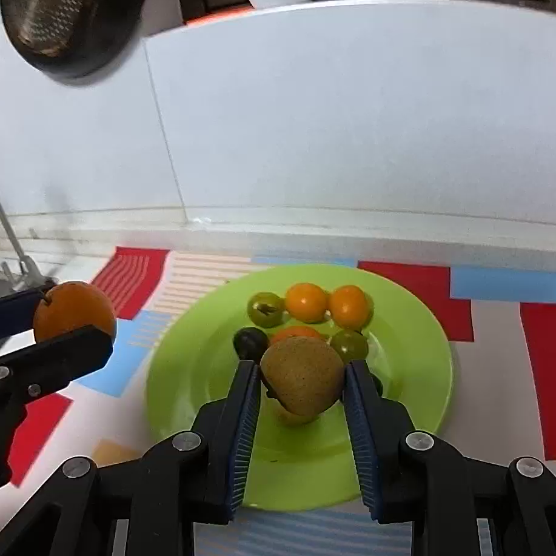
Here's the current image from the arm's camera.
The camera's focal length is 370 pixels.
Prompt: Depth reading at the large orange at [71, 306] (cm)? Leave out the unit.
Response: 13.2

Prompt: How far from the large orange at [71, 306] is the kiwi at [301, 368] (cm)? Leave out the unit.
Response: 9.8

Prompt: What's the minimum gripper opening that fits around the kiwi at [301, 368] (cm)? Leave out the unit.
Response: 2.3

